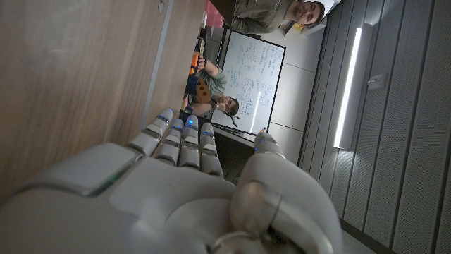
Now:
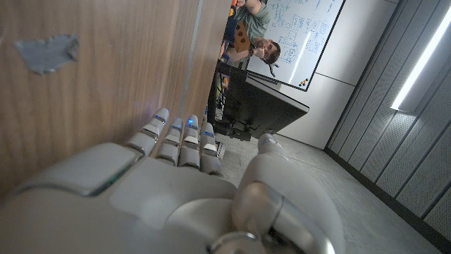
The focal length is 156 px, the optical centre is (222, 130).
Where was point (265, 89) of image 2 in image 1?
[229, 136]
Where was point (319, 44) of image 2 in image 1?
[269, 100]
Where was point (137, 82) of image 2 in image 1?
[68, 116]
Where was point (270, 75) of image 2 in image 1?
[233, 126]
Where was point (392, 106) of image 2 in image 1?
[334, 145]
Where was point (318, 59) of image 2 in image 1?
[271, 111]
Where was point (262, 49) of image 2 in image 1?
[223, 104]
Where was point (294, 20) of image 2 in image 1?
[246, 82]
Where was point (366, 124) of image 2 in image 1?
[320, 163]
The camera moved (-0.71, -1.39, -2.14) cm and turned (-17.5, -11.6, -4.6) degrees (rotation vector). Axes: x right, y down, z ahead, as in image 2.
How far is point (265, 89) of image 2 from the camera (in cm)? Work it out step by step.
Same point in image 1: (229, 136)
Lens distortion: small
With the camera's turn undone = (229, 136) rotated by (17.5, 11.6, 4.6) degrees = (264, 89)
Parallax in x = 264 - 265 = -1 px, too small to triangulate
Depth: about 66.7 cm
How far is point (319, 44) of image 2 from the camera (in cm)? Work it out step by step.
Same point in image 1: (269, 100)
Lens distortion: small, but non-square pixels can throw off triangulation
Depth: about 173.5 cm
